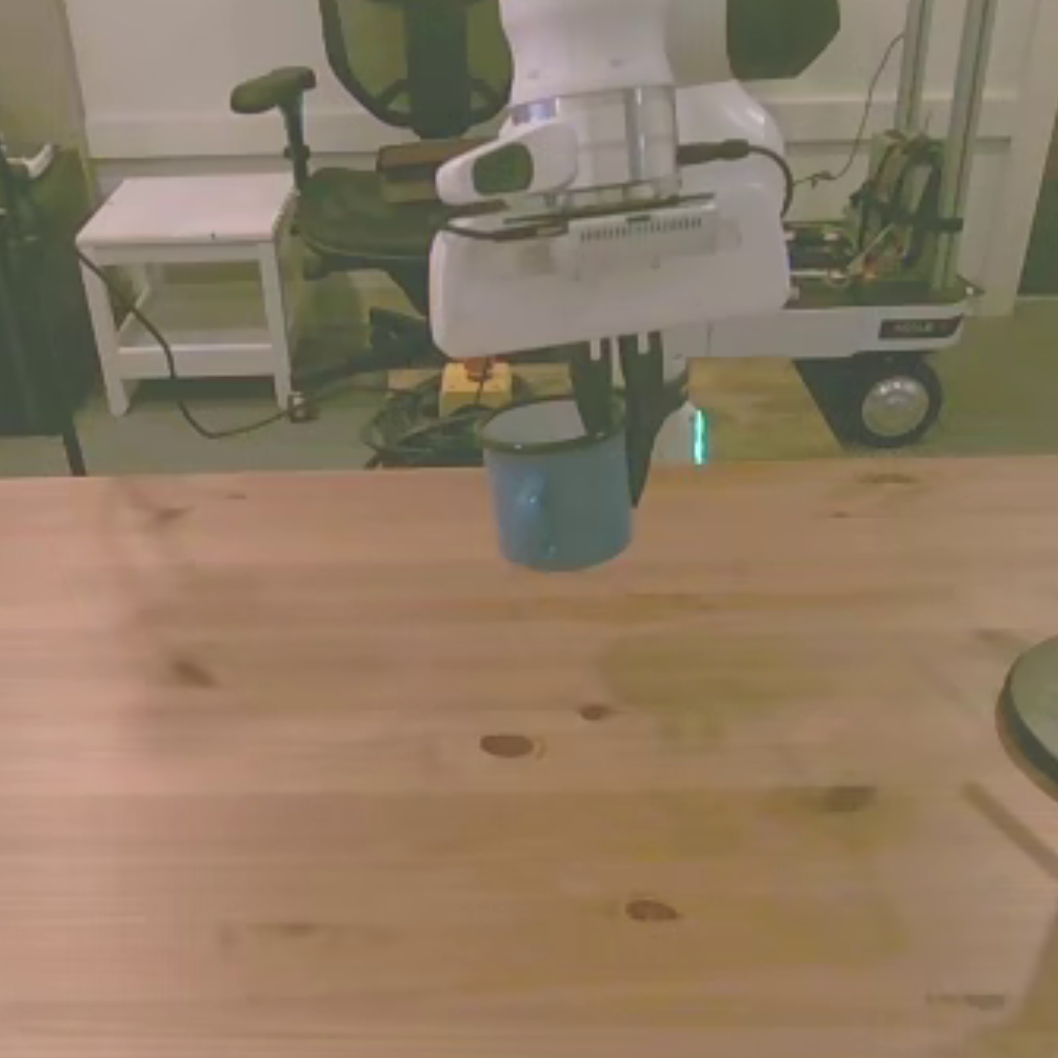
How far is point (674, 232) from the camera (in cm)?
67.3
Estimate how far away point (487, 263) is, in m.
0.665
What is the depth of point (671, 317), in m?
0.684
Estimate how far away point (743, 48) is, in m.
0.681
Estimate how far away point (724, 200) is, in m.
0.669
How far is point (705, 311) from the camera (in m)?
0.686
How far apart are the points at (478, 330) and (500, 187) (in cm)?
7.6
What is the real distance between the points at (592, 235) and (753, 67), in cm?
13.9
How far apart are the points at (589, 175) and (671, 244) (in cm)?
6.9
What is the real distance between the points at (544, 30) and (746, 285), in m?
0.175
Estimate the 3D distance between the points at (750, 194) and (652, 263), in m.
0.064
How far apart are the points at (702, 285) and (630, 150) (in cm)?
9.0
